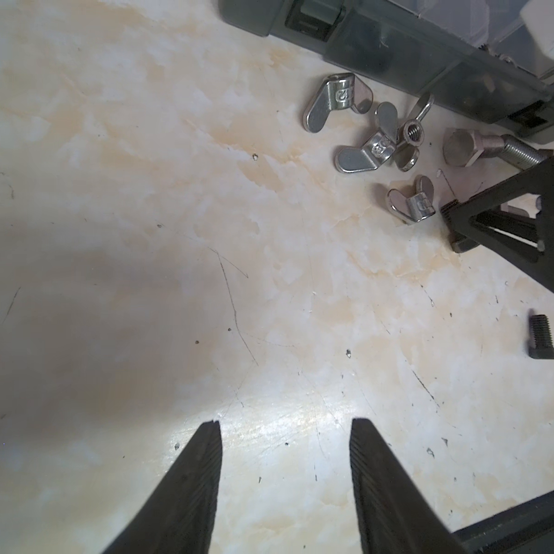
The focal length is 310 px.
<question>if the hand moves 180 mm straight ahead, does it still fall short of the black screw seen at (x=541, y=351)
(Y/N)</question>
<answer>N</answer>
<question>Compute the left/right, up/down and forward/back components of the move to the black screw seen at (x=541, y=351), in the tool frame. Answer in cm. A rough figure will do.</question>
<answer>Move the gripper 21 cm right, 8 cm down and 13 cm forward.</answer>
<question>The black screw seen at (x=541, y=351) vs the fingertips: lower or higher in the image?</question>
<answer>In the image, the black screw seen at (x=541, y=351) appears higher than the fingertips.</answer>
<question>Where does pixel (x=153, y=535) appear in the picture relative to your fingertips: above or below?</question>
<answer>Pixel (x=153, y=535) appears below the fingertips in the picture.</answer>
